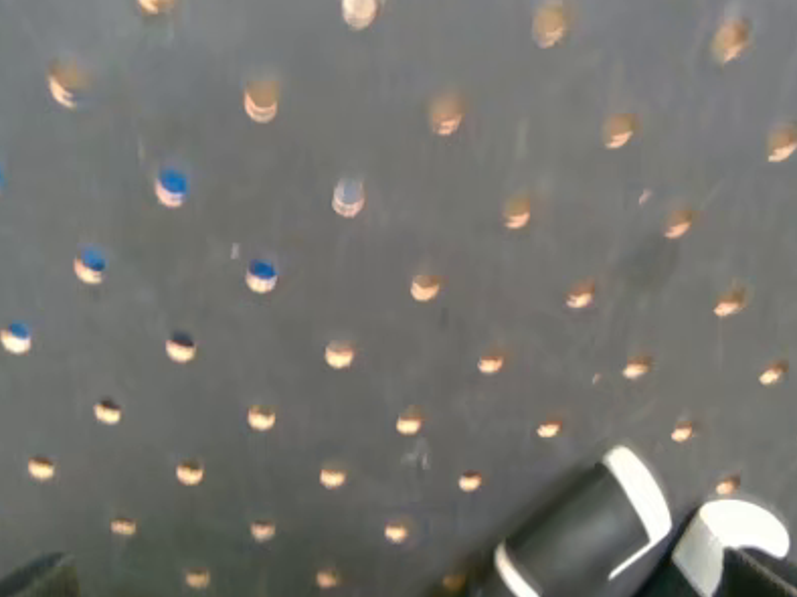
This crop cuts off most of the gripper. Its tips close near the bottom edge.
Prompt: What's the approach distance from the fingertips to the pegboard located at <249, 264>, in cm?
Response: About 2.7 centimeters along the axis.

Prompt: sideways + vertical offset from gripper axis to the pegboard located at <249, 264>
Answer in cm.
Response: Go 2.3 centimeters left and 4.1 centimeters up.

